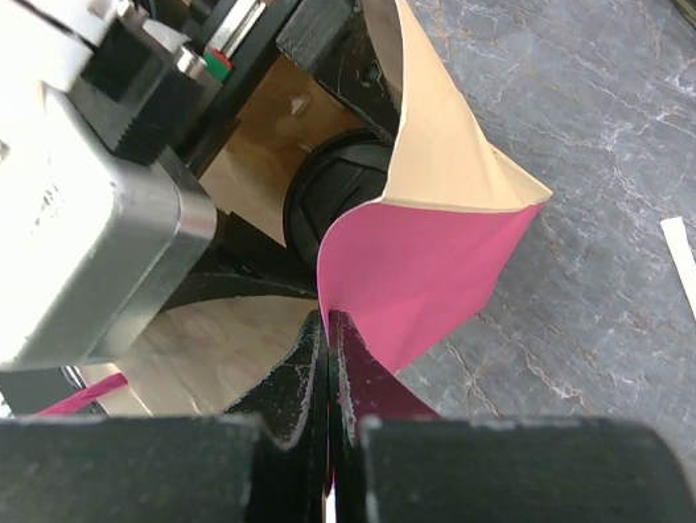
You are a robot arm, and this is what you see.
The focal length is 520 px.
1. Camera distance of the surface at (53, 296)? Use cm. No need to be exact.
Around 8 centimetres
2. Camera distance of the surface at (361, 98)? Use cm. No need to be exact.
Around 17 centimetres
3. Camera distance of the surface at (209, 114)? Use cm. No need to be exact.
Around 13 centimetres
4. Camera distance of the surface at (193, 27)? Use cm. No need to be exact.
Around 13 centimetres
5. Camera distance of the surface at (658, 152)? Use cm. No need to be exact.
Around 38 centimetres
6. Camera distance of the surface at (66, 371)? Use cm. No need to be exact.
Around 38 centimetres
